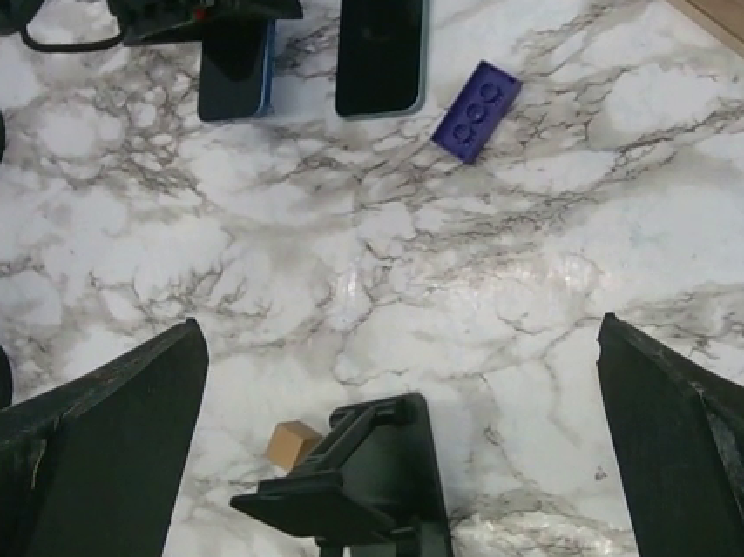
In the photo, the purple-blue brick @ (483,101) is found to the right of the gripper.
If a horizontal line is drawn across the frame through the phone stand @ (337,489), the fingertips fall above it.
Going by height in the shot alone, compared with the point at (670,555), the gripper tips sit higher.
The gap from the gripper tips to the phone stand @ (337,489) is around 22 centimeters.
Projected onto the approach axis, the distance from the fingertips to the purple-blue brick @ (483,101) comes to 28 centimeters.
